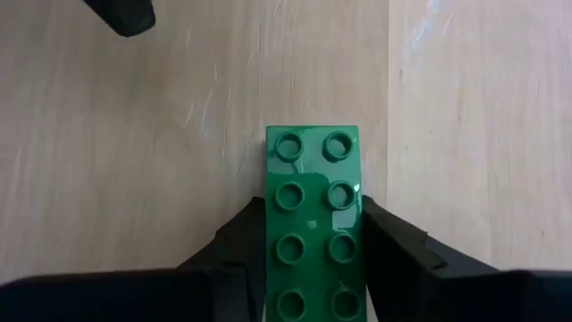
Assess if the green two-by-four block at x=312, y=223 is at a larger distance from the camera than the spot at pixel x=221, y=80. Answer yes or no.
No

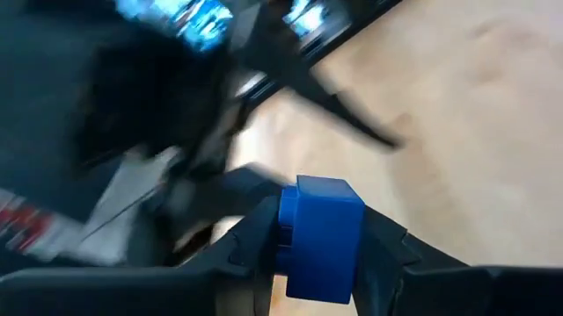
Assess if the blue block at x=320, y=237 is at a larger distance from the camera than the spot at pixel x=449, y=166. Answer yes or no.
No

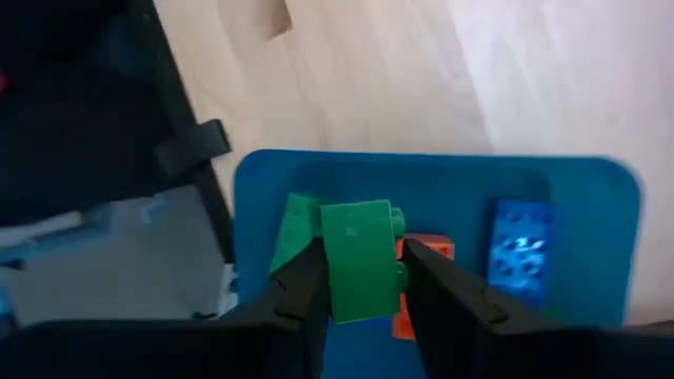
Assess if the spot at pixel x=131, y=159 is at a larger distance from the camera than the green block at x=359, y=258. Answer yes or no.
Yes

